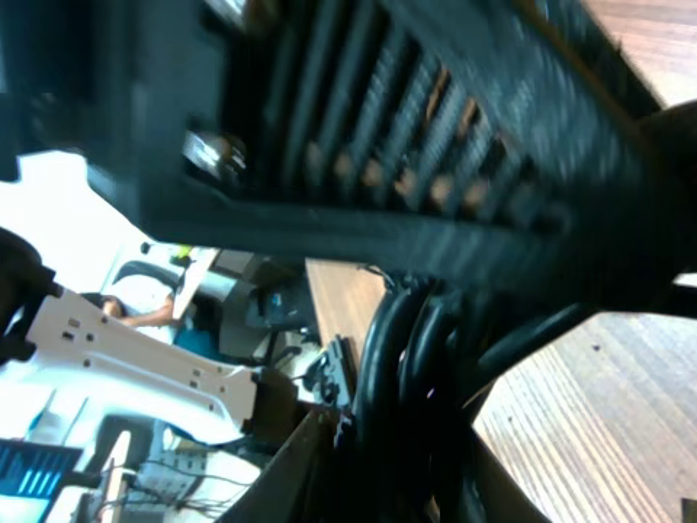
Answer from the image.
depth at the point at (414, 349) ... 7.7cm
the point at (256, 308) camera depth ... 246.9cm
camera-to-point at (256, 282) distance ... 263.8cm
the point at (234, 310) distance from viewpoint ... 256.1cm
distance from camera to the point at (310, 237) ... 6.6cm
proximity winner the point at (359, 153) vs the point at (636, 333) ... The point at (359, 153)
